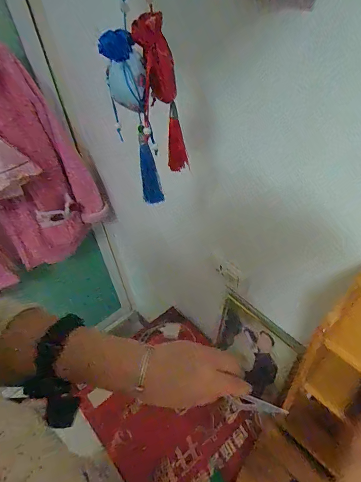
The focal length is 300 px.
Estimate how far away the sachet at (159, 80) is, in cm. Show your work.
Edges: (150, 8), (174, 172)
True size ≈ 18.0 cm
Size in pixels = √((174 - 150)² + (172 - 8)²) = 166 px
Depth = focal length · true size / size in pixels = 300 · 18.0 / 166 = 32.5 cm
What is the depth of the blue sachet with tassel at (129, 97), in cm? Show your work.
Edges: (114, 29), (156, 204)
True size ≈ 20.1 cm
Size in pixels = √((156 - 114)² + (204 - 29)²) = 180 px
Depth = focal length · true size / size in pixels = 300 · 20.1 / 180 = 33.5 cm
